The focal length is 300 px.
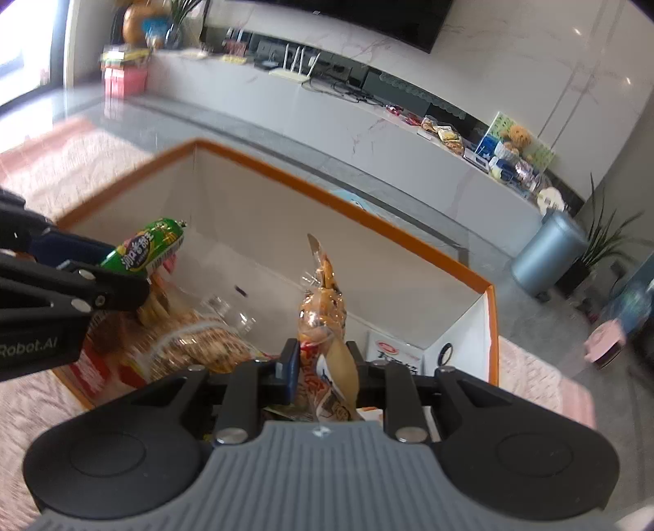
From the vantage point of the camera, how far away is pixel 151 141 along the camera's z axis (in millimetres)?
1166

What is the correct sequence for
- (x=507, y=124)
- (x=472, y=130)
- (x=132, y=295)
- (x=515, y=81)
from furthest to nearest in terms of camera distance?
(x=472, y=130)
(x=507, y=124)
(x=515, y=81)
(x=132, y=295)

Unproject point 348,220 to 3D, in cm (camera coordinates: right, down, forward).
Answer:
(1.8, -4.2, 23.4)

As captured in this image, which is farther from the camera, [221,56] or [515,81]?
[221,56]

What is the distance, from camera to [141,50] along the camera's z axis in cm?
126.4

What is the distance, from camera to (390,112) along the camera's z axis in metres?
1.360

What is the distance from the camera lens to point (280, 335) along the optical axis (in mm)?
274

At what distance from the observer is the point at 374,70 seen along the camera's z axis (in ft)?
4.402

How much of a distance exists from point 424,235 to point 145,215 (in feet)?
3.924

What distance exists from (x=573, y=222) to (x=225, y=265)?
1.528 m

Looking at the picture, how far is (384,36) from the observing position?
117.0 centimetres

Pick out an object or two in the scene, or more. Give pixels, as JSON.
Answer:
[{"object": "snack bag", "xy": [323, 323]}]

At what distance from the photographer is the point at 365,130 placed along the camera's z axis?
1329mm

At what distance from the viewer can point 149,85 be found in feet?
4.780

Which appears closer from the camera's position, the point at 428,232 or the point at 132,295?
the point at 132,295

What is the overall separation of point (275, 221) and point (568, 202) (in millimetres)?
1847

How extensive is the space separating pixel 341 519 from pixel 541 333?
57.10 inches

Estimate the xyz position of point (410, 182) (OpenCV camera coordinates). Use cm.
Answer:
(42.0, -45.3, 141.8)
